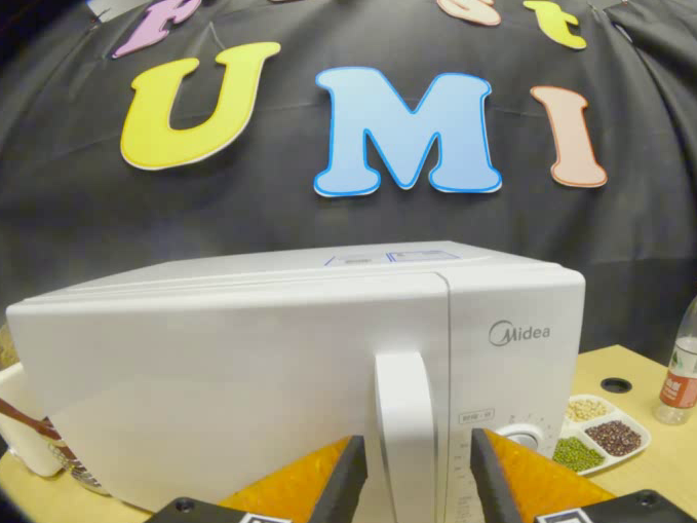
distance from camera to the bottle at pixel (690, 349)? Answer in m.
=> Maybe 0.219 m.
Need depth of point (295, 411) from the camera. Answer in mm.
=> Roughly 150 mm.
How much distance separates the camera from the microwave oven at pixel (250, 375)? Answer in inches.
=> It's roughly 5.9 in from the lens.
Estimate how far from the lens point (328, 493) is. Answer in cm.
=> It's about 8.4 cm away.
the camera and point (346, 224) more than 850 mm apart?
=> No.
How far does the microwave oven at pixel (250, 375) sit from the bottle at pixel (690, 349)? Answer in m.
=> Around 0.466 m, point to point.
